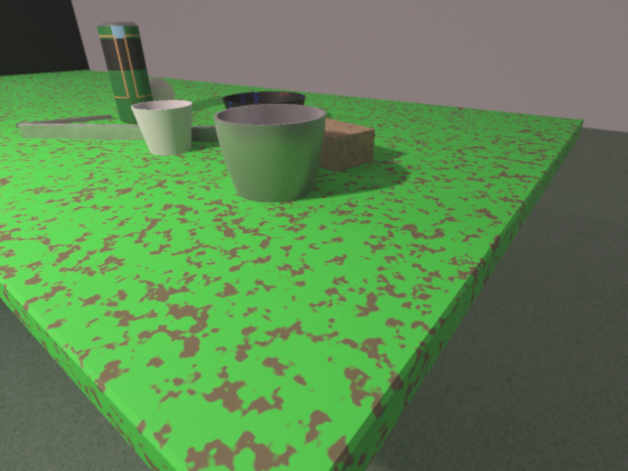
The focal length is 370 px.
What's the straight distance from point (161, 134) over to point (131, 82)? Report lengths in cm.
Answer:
20.3
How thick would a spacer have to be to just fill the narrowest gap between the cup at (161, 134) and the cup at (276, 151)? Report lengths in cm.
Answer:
10.7
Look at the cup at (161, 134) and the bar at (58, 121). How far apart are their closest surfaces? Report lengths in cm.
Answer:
21.8
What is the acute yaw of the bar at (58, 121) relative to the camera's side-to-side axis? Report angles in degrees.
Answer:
31
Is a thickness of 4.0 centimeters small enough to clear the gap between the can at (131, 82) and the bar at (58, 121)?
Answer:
No.
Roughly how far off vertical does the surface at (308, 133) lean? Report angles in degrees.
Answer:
4
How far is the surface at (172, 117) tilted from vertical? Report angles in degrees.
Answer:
10
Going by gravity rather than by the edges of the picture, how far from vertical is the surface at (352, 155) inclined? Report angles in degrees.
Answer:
0
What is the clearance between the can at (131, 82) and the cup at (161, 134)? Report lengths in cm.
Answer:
14.4
